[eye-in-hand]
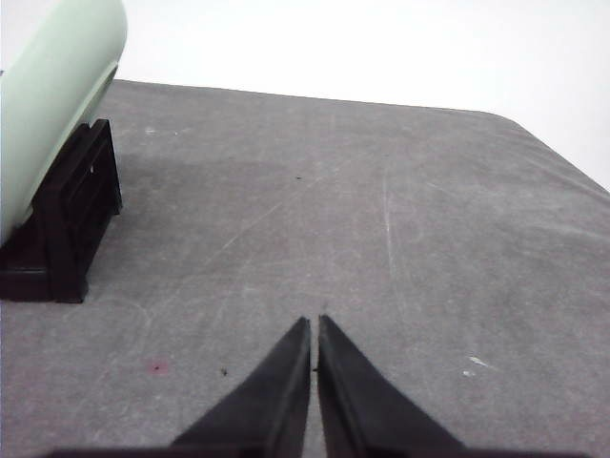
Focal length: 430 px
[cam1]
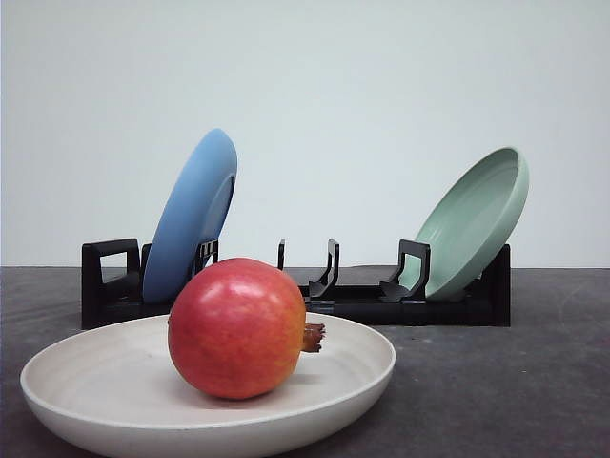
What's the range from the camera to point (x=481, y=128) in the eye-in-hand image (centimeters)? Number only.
67.1

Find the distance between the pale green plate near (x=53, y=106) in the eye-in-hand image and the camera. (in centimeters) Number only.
20.3

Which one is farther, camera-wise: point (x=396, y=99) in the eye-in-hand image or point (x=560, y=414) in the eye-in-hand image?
point (x=396, y=99) in the eye-in-hand image

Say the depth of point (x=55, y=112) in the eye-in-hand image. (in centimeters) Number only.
20.6

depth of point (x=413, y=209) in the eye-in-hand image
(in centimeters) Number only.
42.7

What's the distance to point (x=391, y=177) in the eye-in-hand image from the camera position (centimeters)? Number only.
48.1

